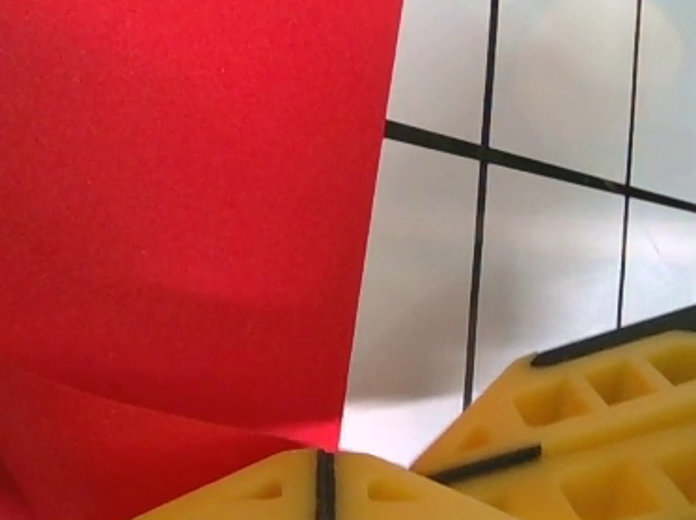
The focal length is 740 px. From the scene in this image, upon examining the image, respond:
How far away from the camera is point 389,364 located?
16.2cm

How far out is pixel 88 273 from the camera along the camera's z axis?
0.105 meters

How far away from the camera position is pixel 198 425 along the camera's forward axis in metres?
0.122

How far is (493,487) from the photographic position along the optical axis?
108 mm

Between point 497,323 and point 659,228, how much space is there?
12.8 cm

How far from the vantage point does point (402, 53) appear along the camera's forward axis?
0.157 meters

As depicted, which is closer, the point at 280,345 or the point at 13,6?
the point at 13,6

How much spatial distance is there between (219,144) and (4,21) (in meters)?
0.039

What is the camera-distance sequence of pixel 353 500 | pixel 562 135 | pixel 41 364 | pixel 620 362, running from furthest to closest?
pixel 562 135 → pixel 620 362 → pixel 41 364 → pixel 353 500

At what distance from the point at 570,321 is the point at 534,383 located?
0.362 ft

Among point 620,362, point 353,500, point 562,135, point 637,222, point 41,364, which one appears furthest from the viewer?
point 637,222

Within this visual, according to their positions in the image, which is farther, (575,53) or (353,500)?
(575,53)

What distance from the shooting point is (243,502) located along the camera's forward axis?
0.078m

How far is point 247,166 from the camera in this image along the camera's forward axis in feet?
0.414

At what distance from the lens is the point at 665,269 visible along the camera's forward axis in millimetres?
300

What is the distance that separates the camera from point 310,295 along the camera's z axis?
141mm

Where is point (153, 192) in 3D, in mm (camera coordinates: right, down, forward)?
(-30, -10, 112)

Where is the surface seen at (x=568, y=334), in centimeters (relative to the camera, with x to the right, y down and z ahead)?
(6.8, 2.3, 23.2)

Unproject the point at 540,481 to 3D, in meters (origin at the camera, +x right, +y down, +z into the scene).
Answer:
(0.027, 0.031, 0.106)

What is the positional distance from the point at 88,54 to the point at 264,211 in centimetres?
4.1

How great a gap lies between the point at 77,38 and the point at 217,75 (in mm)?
25

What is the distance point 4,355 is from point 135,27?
0.166 ft
